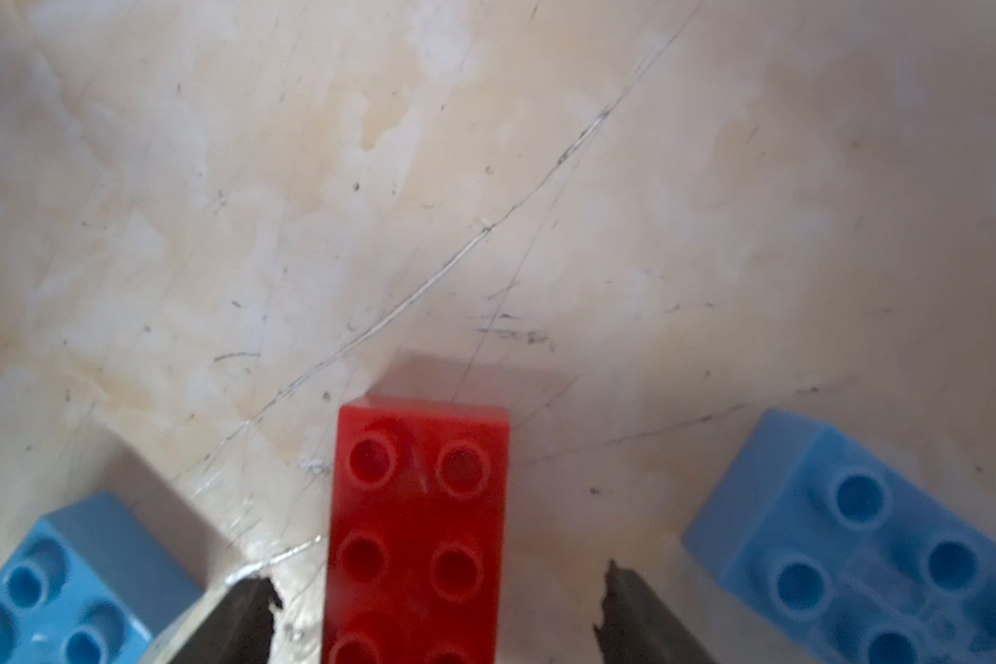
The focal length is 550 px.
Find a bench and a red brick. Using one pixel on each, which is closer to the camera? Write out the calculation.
Bench: pixel (233, 120), depth ≈ 12.8 cm
Red brick: pixel (409, 607), depth ≈ 9.7 cm
Comparison: 9.7 < 12.8
Closer: red brick
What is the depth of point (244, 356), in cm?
12.5
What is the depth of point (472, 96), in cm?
12.3
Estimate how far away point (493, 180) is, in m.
0.121
